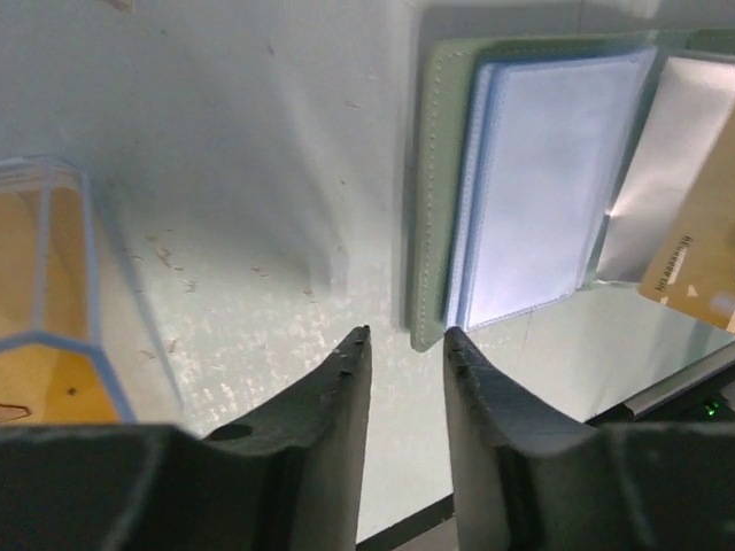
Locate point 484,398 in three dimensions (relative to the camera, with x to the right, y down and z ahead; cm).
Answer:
(2.1, 2.2, 8.8)

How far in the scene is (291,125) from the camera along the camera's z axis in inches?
4.78

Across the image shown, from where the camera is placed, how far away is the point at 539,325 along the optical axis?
21.4 centimetres

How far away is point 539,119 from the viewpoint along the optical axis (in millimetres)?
143

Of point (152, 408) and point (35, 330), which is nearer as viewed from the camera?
point (35, 330)

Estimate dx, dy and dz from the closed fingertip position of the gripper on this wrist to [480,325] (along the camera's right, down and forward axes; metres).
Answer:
(0.031, 0.000, 0.034)

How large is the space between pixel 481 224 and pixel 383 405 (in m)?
0.085

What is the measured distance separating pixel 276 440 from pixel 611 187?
161 millimetres

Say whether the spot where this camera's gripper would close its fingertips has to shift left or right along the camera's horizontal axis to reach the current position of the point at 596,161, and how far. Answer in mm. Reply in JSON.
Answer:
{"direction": "right", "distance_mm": 67}

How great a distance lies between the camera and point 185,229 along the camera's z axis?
0.408ft

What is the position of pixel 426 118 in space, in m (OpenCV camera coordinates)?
(0.016, -0.043, 0.135)

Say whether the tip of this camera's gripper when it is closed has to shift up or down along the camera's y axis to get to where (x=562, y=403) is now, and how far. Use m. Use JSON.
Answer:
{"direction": "down", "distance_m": 0.052}

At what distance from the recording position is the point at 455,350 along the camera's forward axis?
11.9 centimetres

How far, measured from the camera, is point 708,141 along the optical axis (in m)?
0.168

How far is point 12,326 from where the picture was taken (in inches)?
4.11

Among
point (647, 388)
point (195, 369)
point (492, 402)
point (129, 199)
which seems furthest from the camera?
point (647, 388)

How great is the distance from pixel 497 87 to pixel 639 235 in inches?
4.13

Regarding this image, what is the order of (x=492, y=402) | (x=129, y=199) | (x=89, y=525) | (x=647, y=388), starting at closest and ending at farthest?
1. (x=89, y=525)
2. (x=492, y=402)
3. (x=129, y=199)
4. (x=647, y=388)

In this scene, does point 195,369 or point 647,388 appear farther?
point 647,388

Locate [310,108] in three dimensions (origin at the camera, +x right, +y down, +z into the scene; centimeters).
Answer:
(-1.3, -4.0, 12.1)

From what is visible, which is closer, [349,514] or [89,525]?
[89,525]

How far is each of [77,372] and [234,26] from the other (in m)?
0.083

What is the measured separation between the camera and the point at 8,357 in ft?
0.353

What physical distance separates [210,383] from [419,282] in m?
0.073

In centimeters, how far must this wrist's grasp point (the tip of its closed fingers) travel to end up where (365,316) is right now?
2.1

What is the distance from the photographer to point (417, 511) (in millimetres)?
258

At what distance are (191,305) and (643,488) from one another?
125 mm
